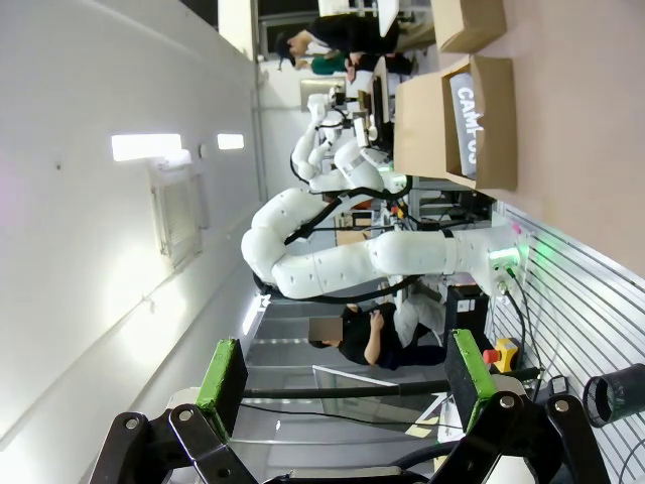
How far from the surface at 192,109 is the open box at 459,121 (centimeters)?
314 centimetres

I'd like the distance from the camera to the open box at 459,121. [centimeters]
66 centimetres

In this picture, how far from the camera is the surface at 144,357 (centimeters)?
226 centimetres

